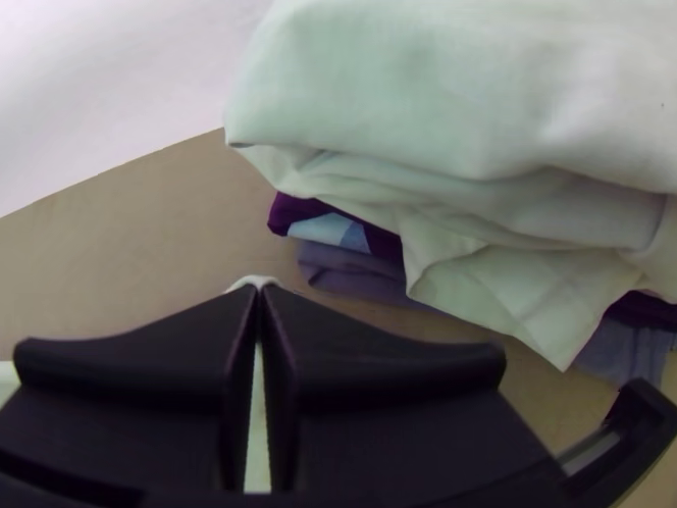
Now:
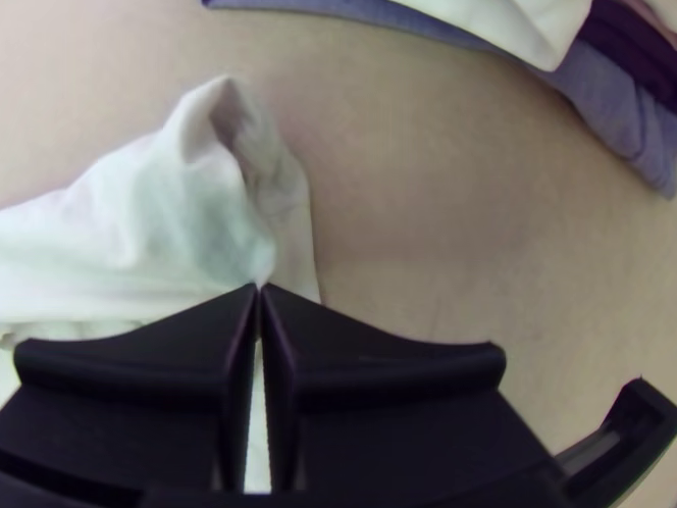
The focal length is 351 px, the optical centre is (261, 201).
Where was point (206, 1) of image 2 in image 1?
[312, 282]
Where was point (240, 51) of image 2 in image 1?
hidden
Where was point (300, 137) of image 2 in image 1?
hidden
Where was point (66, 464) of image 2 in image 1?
on the gripper
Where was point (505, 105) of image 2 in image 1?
[528, 368]
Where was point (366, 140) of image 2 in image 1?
hidden
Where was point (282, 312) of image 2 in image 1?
on the gripper
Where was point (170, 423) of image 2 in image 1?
on the gripper
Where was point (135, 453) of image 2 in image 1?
on the gripper
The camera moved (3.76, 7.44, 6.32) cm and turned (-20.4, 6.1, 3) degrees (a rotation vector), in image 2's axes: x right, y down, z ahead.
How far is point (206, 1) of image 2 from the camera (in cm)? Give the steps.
In image 1: (312, 282)
Lens distortion: too large to triangulate
Depth by eye ≈ 16.1 cm
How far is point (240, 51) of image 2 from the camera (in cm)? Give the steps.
In image 1: hidden, so can't triangulate
Depth by eye ≈ 15.5 cm
